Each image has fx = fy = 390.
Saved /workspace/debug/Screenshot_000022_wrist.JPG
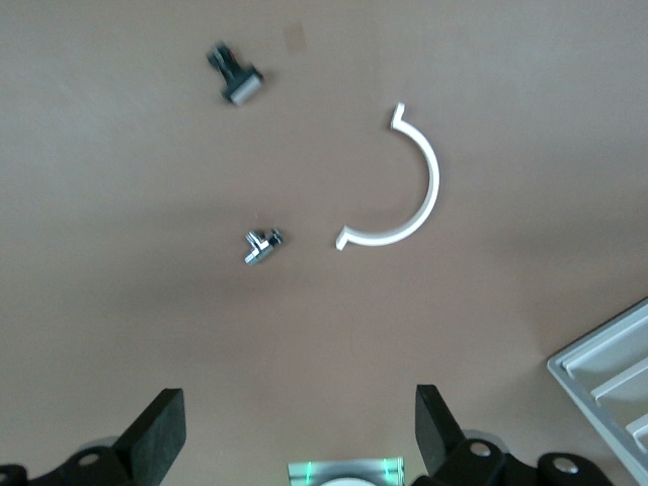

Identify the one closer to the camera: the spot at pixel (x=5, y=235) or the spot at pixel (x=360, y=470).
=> the spot at pixel (x=5, y=235)
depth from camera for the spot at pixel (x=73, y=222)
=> about 54.0 cm
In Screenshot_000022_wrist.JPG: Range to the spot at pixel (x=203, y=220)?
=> about 53.4 cm
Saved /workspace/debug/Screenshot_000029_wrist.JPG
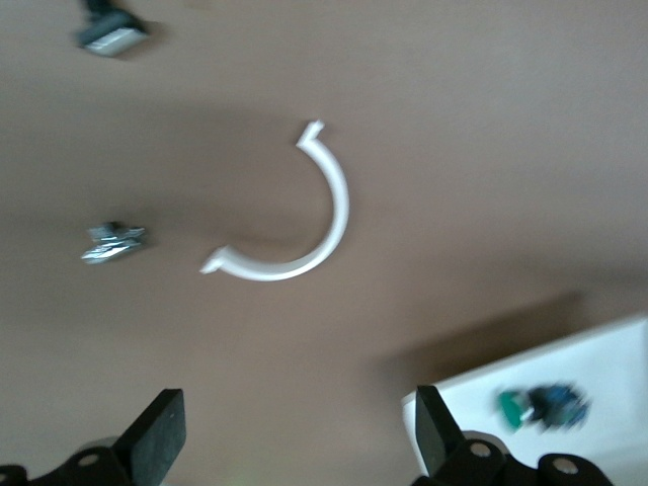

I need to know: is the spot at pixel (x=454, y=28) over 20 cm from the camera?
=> yes
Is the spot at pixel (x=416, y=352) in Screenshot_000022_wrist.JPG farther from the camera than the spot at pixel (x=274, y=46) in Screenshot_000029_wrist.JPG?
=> yes
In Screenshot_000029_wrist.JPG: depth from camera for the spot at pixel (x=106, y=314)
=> about 46.5 cm
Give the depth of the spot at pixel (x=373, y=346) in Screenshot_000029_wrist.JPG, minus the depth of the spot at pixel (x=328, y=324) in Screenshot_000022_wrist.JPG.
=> -9.3 cm
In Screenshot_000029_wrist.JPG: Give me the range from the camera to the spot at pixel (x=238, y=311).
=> about 46.3 cm
